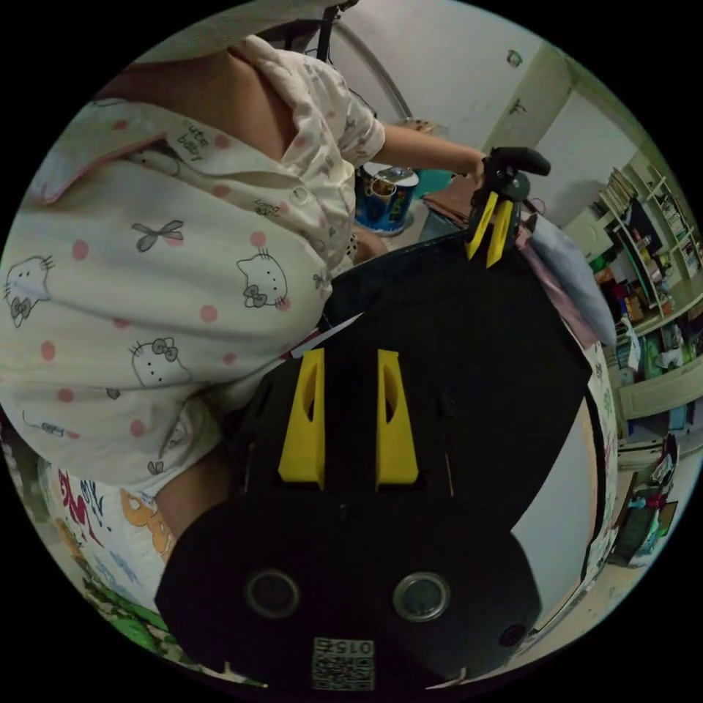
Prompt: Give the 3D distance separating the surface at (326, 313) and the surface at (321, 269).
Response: The actual distance between the surface at (326, 313) and the surface at (321, 269) is close to 8 centimeters.

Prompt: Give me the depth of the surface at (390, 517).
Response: Measured from the camera, the surface at (390, 517) is 4 centimeters away.

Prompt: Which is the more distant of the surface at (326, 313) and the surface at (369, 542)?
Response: Measured from the camera, the farther of the surface at (326, 313) and the surface at (369, 542) is the surface at (326, 313).

